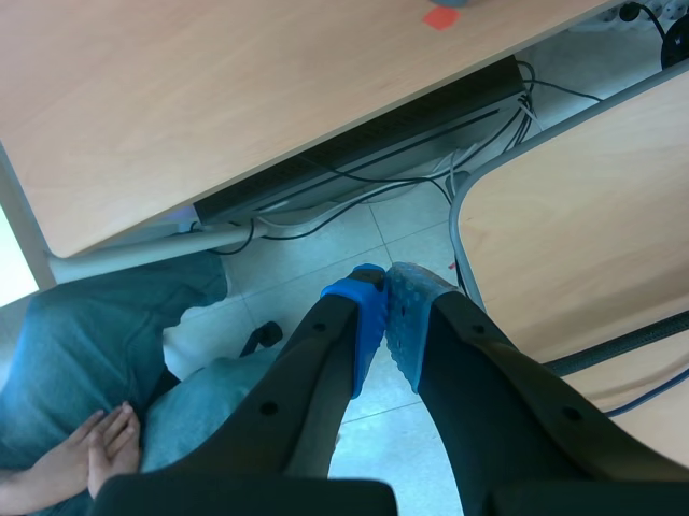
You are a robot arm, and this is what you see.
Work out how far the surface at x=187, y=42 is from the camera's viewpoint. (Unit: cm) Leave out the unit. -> 41.0
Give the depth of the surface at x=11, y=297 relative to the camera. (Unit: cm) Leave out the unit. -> 49.8
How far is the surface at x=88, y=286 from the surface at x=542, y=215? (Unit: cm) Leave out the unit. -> 82.2
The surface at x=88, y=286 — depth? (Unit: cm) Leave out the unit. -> 82.2
